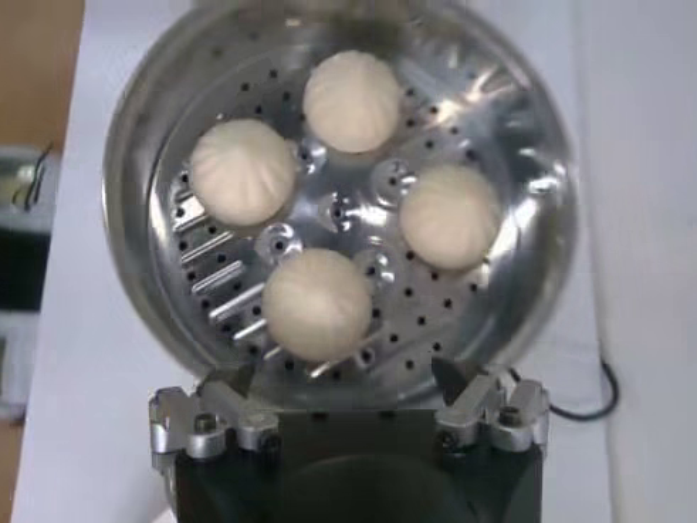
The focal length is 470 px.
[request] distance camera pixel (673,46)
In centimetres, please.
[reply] 61.7 cm
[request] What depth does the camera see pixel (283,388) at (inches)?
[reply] 12.8 in
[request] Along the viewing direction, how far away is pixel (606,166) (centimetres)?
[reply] 56.9 cm
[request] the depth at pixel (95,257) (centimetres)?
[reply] 47.9 cm
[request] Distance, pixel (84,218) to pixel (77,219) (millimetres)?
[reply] 7 mm
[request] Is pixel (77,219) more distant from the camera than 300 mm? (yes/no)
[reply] Yes
